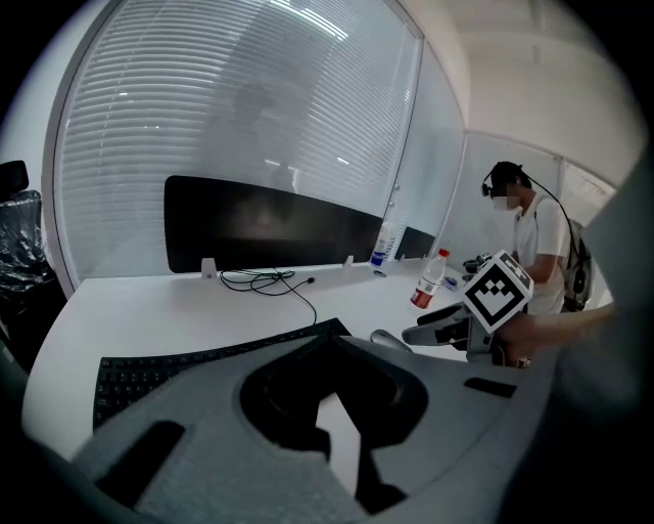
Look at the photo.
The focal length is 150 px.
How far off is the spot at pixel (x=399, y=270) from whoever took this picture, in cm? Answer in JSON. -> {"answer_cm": 86.2}
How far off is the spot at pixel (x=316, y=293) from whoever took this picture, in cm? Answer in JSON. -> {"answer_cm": 44.7}
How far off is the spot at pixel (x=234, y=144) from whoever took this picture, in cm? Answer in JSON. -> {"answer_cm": 30.0}
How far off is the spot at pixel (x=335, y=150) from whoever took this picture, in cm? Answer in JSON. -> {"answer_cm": 46.7}
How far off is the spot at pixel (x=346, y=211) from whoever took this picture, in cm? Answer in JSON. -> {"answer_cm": 55.9}
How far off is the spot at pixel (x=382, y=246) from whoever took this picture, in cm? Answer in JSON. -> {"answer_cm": 76.1}
